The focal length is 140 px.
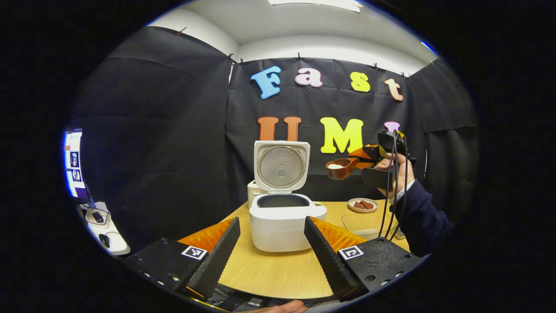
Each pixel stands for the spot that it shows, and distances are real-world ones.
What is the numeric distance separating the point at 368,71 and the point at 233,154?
1411 mm

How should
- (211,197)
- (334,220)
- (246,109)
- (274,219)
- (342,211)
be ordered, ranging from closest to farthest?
1. (274,219)
2. (334,220)
3. (342,211)
4. (211,197)
5. (246,109)

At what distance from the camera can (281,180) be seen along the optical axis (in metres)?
0.575

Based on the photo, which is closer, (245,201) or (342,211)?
(342,211)

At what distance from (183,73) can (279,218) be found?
1.000 meters

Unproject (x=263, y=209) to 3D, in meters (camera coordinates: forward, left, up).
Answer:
(0.342, 0.038, -0.149)

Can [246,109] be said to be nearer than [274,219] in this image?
No

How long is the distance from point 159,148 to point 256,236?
66.2 centimetres

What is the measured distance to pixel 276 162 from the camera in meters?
0.552

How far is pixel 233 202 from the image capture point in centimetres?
99.7

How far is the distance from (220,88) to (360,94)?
1057 millimetres

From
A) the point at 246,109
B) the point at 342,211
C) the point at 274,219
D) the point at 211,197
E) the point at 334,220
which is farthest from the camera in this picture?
the point at 246,109

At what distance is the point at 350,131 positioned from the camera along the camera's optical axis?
858mm

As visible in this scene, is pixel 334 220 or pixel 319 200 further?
pixel 319 200

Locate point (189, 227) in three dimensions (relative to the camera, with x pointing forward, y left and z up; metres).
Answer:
(0.655, 0.561, -0.493)

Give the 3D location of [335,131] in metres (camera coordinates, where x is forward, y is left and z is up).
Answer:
(0.876, -0.402, 0.219)

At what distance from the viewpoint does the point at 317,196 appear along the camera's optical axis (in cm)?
90.9

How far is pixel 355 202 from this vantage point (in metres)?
0.698

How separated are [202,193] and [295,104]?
927mm

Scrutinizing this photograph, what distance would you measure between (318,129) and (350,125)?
0.242 m

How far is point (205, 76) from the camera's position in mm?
705

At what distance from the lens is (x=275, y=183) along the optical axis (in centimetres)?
57.5

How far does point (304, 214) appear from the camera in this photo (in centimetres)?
31.3
